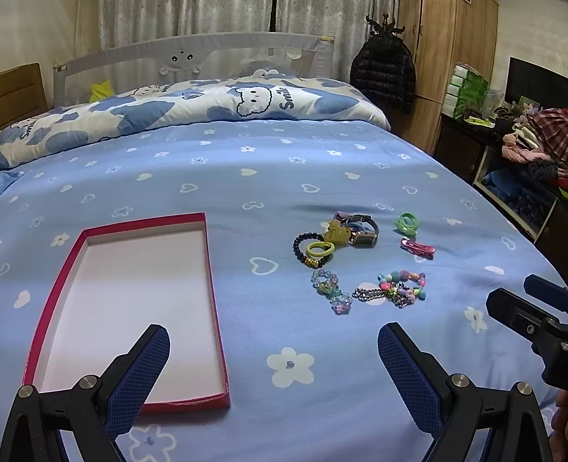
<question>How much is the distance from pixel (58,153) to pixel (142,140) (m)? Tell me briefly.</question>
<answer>0.425 metres</answer>
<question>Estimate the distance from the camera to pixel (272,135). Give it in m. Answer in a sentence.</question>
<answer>I'd say 0.830 metres.</answer>
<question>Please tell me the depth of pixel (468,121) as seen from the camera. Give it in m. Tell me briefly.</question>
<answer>Looks like 1.381 metres.</answer>
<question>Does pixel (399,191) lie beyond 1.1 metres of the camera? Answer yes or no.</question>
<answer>no</answer>
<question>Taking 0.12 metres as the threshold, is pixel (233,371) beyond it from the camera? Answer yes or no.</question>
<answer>yes</answer>
